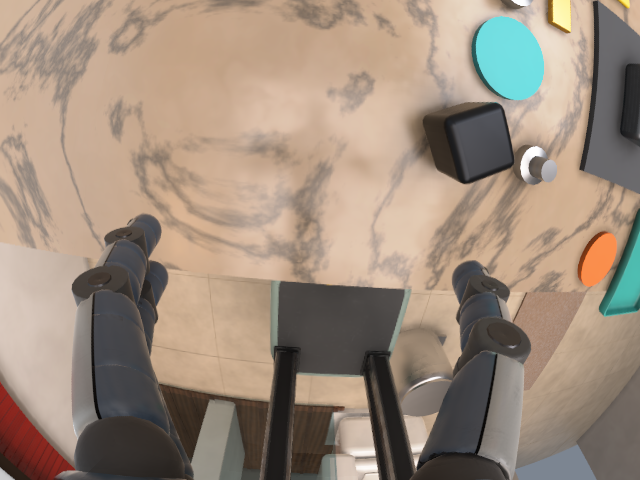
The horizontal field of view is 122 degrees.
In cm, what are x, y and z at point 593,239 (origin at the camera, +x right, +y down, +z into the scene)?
(33.2, -0.1, 26.0)

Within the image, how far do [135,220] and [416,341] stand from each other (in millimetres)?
1377

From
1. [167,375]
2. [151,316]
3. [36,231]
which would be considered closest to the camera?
[151,316]

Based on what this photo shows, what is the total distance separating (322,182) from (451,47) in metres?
0.16

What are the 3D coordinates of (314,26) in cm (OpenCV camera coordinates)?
(-0.4, -16.2, 18.9)

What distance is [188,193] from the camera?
241 mm

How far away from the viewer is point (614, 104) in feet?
0.63

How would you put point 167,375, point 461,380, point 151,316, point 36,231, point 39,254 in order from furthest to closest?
point 167,375 → point 39,254 → point 36,231 → point 151,316 → point 461,380

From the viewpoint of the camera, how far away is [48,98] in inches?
7.61

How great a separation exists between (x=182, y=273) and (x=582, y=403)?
3803 millimetres

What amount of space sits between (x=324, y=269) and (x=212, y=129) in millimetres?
155

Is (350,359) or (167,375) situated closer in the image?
(350,359)

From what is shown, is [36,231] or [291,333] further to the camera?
[291,333]

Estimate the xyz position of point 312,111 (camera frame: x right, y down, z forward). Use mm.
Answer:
(-6, -98, 217)

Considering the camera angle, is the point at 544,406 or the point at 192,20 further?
the point at 544,406

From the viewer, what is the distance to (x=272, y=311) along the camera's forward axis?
101.6 cm

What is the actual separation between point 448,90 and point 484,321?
0.657ft

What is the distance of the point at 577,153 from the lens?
0.22 meters

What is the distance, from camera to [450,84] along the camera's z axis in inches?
8.11

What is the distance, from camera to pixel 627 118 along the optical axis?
0.18 meters

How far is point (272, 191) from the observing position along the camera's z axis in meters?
0.24

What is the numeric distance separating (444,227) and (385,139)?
0.10 metres

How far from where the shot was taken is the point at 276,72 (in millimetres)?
204
